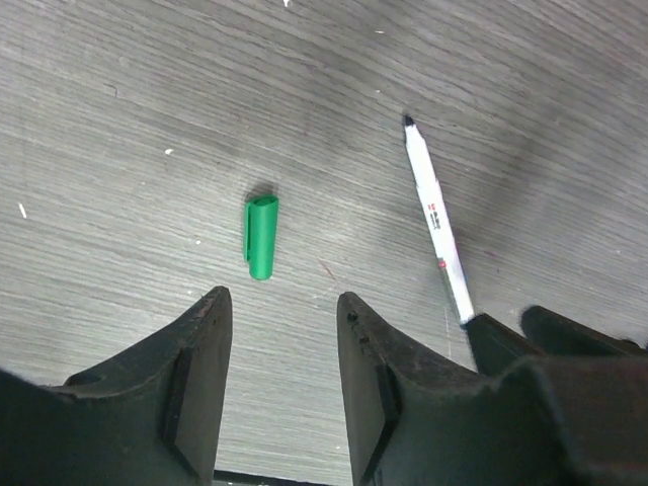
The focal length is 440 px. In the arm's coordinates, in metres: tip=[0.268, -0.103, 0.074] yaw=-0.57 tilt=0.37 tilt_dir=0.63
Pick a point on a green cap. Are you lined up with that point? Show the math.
Green cap: at (262, 240)
Spot straight below the gripper: (267, 228)
Error right in the image ≈ -0.002 m
Error up in the image ≈ -0.006 m
Image right, in the arm's axes = (cos(yaw), sin(yaw)) = (cos(-0.57), sin(-0.57)) = (0.842, -0.540)
Image up, in the arm's axes = (-sin(yaw), cos(yaw)) = (0.540, 0.842)
Move = error right · image right + error up · image up = -0.002 · (0.842, -0.540) + (-0.006) · (0.540, 0.842) = (-0.005, -0.004) m
Target = tip + move = (0.268, -0.103) + (-0.005, -0.004) = (0.263, -0.107) m
Distance to move = √((-0.005)² + (-0.004)²) = 0.006 m
Lined up (within 0.02 m)? 0.006 < 0.02, so yes
